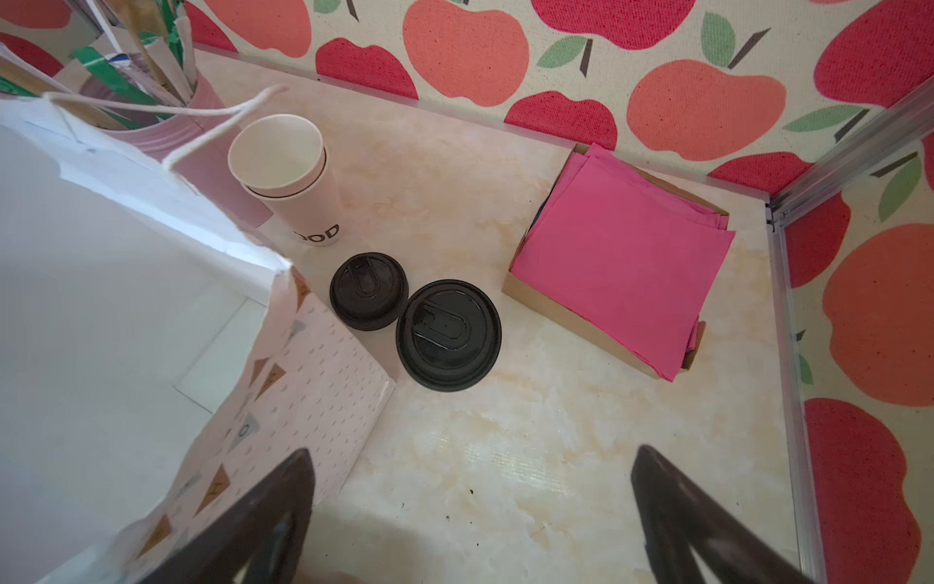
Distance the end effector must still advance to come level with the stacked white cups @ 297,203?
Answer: 264 mm
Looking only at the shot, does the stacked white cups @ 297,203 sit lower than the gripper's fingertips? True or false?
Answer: false
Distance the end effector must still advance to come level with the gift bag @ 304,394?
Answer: 72 mm
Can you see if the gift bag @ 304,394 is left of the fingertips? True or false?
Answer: true
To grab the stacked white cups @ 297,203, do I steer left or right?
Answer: left
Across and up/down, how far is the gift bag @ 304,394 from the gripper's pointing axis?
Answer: 90 mm left; 47 mm down
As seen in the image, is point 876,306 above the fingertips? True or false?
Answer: true
